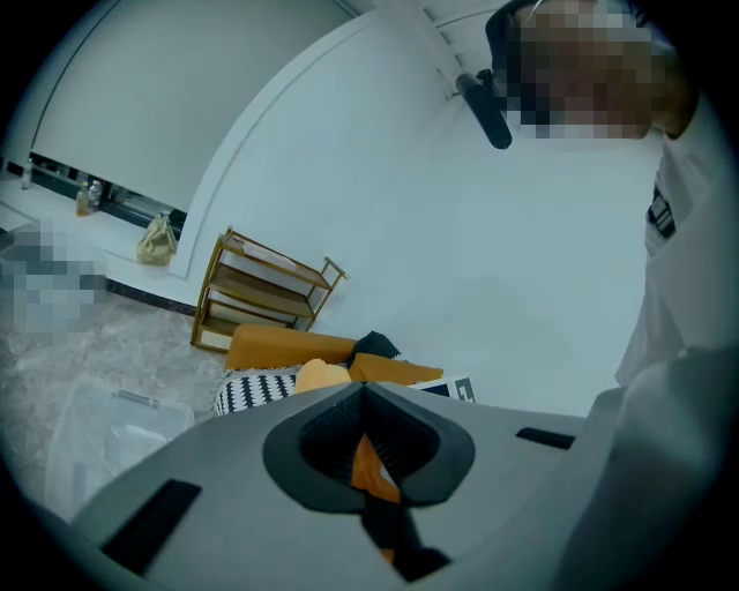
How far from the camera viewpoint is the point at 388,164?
1.108 m

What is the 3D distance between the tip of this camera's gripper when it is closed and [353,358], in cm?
79.5

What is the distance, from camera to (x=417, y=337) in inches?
32.28

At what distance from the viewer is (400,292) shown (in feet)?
3.106

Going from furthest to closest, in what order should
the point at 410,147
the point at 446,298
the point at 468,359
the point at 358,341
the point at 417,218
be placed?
the point at 410,147
the point at 417,218
the point at 358,341
the point at 446,298
the point at 468,359

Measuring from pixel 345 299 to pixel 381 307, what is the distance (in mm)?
312

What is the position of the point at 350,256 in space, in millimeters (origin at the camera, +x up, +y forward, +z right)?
(296, 1295, -115)

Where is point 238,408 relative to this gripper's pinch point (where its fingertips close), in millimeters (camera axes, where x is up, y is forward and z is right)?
(-299, 316, -408)

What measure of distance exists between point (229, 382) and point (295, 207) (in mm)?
976

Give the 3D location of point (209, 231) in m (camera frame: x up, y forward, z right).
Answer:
(0.366, 0.763, -0.877)

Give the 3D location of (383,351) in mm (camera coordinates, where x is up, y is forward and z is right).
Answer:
(-275, 848, 90)

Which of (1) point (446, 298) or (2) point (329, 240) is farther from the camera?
(2) point (329, 240)

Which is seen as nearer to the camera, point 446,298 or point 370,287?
point 446,298

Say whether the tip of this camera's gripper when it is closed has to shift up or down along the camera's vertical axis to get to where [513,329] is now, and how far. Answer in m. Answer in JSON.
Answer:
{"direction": "down", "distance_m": 0.078}

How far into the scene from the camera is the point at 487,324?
636 millimetres

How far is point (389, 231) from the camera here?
43.73 inches

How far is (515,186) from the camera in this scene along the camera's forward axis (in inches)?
25.46

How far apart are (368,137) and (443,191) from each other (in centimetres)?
61.8

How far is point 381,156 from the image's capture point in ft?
3.454

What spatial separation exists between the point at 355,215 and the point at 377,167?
38.1cm

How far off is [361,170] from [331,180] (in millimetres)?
231

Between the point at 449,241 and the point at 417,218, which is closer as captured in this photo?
the point at 449,241

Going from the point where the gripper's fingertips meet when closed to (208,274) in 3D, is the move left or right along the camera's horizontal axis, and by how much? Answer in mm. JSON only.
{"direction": "left", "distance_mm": 758}

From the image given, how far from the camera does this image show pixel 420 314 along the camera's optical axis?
0.839 metres

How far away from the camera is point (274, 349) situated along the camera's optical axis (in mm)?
598

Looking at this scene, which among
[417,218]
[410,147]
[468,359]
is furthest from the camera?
[410,147]

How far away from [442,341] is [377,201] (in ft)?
3.514
